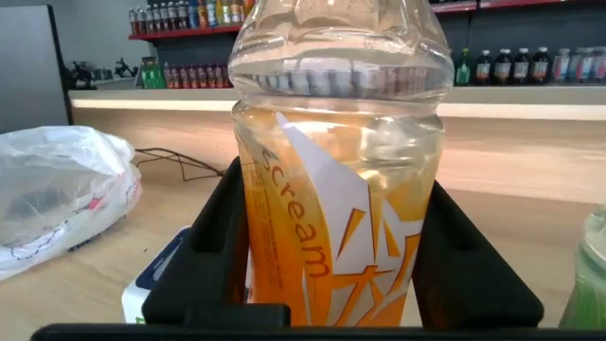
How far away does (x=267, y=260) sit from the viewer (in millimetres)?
93

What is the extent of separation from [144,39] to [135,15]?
0.534 ft

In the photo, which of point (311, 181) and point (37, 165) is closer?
point (311, 181)

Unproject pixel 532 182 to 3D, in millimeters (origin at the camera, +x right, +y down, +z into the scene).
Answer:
(375, 19, 493)

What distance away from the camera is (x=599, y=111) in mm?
347

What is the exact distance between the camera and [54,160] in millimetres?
590

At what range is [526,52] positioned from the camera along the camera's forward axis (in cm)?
148.0

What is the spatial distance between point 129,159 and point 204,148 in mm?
219

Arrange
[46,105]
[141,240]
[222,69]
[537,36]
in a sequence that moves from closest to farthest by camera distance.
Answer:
[141,240]
[46,105]
[537,36]
[222,69]

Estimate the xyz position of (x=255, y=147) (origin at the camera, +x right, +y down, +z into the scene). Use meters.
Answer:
(-0.012, -0.006, 0.082)

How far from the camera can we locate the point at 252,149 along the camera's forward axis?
8.3cm

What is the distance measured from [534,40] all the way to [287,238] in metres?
1.98

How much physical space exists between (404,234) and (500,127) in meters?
0.50

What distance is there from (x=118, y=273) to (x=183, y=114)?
0.43 metres

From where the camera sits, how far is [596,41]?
143.6 cm

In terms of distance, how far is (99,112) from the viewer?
854mm

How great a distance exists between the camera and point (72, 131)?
599 mm

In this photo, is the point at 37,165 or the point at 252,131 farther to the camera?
the point at 37,165

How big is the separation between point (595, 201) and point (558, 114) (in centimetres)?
20.5

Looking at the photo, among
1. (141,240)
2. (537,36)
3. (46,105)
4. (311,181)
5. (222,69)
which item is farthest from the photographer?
(222,69)

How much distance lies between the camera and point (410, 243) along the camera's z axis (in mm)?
89

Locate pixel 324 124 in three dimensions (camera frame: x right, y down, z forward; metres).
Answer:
(0.006, -0.011, 0.074)

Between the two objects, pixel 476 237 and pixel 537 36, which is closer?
pixel 476 237
